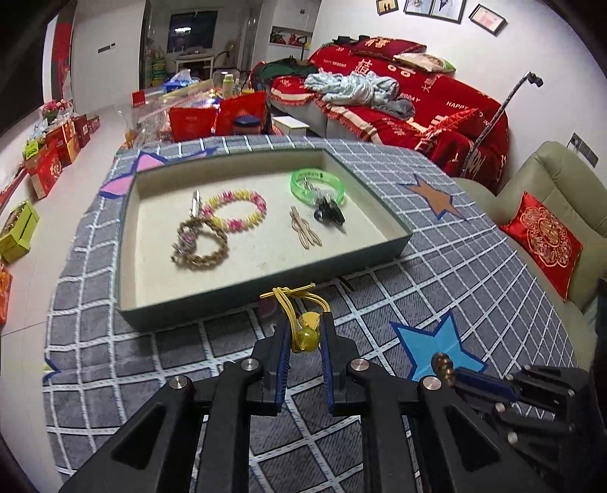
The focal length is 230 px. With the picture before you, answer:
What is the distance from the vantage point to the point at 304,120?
1.71 m

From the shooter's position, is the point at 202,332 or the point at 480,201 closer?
the point at 202,332

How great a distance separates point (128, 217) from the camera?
0.19 meters

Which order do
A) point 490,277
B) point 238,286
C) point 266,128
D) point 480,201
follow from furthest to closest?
point 266,128 > point 480,201 > point 490,277 > point 238,286

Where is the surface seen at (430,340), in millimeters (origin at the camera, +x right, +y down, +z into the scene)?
(122, 80, 199)

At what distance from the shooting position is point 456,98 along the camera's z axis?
3.579 ft

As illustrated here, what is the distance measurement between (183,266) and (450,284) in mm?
304

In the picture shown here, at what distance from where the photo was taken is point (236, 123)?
63.6 centimetres

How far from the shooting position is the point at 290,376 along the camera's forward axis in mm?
159

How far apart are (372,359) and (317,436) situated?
7.9cm

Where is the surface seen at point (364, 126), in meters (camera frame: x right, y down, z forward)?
(0.334, -0.768, 1.168)

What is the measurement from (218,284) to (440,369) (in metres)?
0.19

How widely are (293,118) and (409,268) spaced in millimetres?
1836

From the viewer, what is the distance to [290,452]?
0.395 ft

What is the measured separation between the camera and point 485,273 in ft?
0.94

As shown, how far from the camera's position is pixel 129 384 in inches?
4.76

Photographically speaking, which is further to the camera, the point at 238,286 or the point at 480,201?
the point at 480,201

